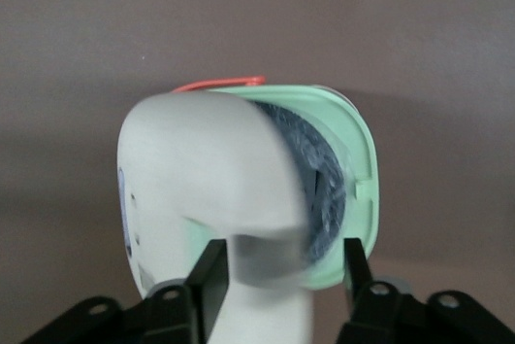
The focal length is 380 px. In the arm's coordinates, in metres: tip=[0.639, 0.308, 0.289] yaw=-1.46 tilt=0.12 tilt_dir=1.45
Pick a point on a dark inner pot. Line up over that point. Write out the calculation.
Dark inner pot: at (322, 186)
Spot straight below the gripper: (293, 233)
Offset right in the picture ≈ 0.004 m
Offset up in the picture ≈ -0.007 m, after correcting for the viewing angle (in raw pixels, the point is above the landing spot)
Picture right, in the arm's axes = (cos(yaw), sin(yaw)) = (cos(-1.46), sin(-1.46)) = (0.111, -0.994)
Picture up, in the arm's axes = (-sin(yaw), cos(yaw)) = (0.994, 0.111)
Move = offset right × picture right + offset up × picture up = 0.004 × (0.111, -0.994) + (-0.007) × (0.994, 0.111) = (-0.007, -0.005) m
New position = tip + move = (0.639, 0.308) + (-0.007, -0.005) = (0.632, 0.303) m
Distance to move = √((-0.007)² + (-0.005)²) = 0.009 m
Lined up before the move (within 0.02 m)? 0.009 < 0.02, so yes
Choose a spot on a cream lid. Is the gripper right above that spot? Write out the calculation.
Cream lid: at (202, 165)
Spot straight below the gripper: (293, 233)
Offset right in the picture ≈ -0.039 m
Offset up in the picture ≈ 0.031 m
Picture right, in the arm's axes = (cos(yaw), sin(yaw)) = (cos(-1.46), sin(-1.46)) = (0.111, -0.994)
Picture up, in the arm's axes = (-sin(yaw), cos(yaw)) = (0.994, 0.111)
Move = offset right × picture right + offset up × picture up = -0.039 × (0.111, -0.994) + 0.031 × (0.994, 0.111) = (0.026, 0.042) m
New position = tip + move = (0.639, 0.308) + (0.026, 0.042) = (0.665, 0.350) m
Distance to move = √(0.026² + 0.042²) = 0.049 m
Lined up (within 0.02 m)? 0.049 ≥ 0.02, so no
